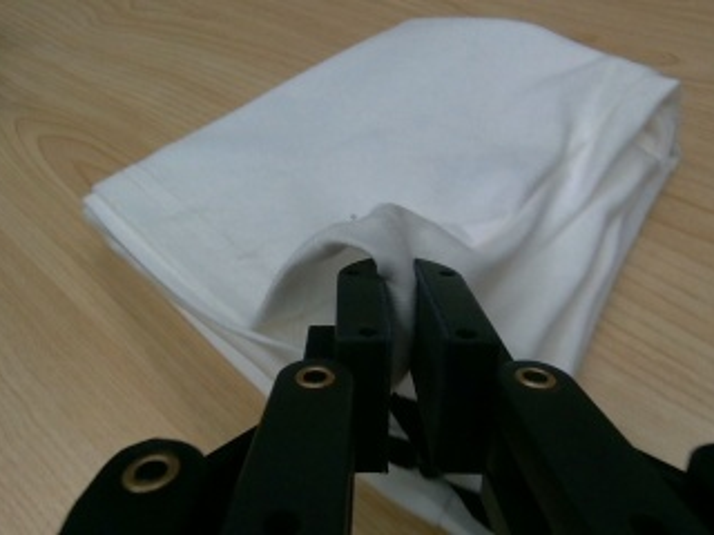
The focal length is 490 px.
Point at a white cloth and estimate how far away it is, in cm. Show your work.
Position in the image: (462, 150)
Edges: (93, 222), (661, 185)
Span in pixels = sqrt((661 - 93)^2 + (222 - 185)^2) = 569 px
Real span: about 21.3 cm
Depth = focal length * real span / span in pixels = 490 * 21.3 / 569 = 18.3 cm
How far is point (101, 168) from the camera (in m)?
0.24
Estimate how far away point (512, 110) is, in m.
0.18
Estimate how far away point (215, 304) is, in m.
0.14
